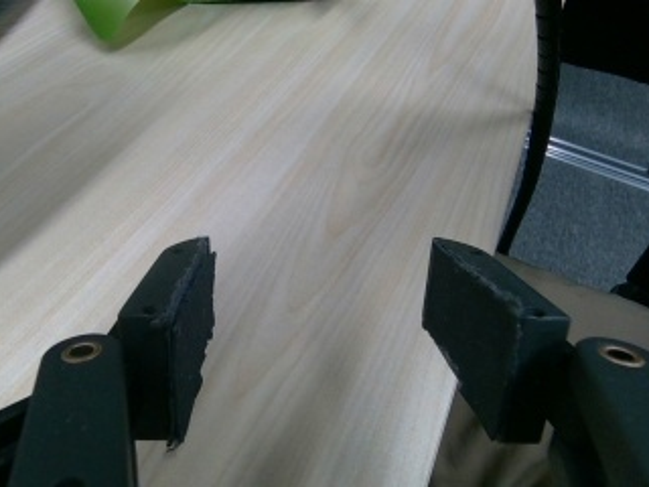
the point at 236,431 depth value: 5.9 inches
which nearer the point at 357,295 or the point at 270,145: The point at 357,295
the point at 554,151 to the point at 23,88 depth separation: 38.3 inches
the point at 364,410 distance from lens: 6.2 inches
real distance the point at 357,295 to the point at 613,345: 4.6 inches
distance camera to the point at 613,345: 2.9 inches
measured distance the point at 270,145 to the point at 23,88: 6.0 inches
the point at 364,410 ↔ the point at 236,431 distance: 1.8 inches
